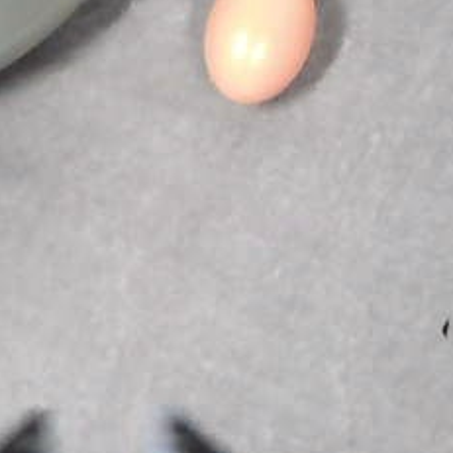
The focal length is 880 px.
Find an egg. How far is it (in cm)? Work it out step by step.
Location: (261, 18)
Edge pixels: (212, 7), (308, 55)
Size in pixels = √((308 − 212)² + (55 − 7)²) = 107 px
Actual size ≈ 4.3 cm
Distance = focal length × actual size / size in pixels = 880 × 4.3 / 107 = 35.4 cm
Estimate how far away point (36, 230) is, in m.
0.384
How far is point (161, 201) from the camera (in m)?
0.372
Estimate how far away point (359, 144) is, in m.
0.355
